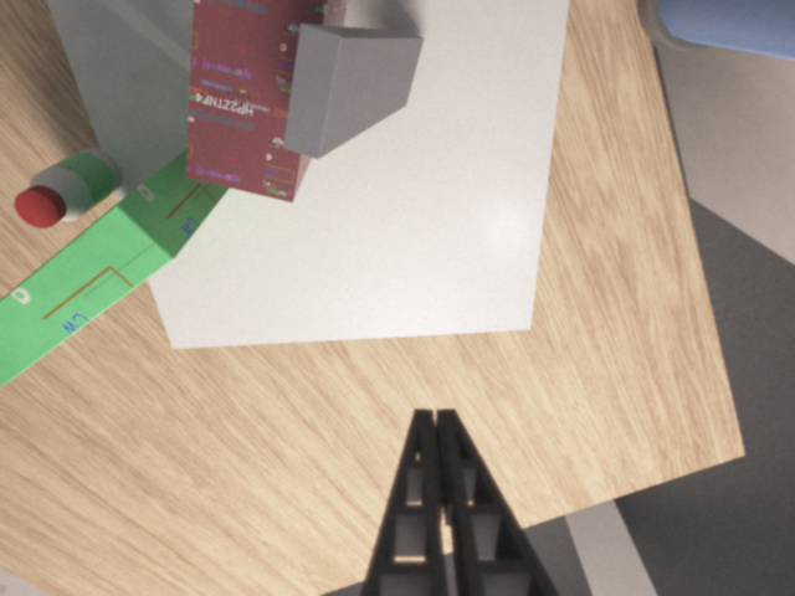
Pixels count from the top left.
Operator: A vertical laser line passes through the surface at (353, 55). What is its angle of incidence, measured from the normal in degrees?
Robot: ~76°
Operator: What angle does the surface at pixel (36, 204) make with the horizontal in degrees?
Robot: ~0°
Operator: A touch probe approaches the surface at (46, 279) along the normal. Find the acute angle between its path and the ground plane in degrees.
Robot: ~90°
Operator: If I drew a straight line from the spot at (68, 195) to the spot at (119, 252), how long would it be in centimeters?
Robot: ~19 cm
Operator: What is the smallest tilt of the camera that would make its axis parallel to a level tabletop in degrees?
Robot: ~58°
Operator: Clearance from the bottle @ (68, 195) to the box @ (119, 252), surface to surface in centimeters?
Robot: ~1 cm
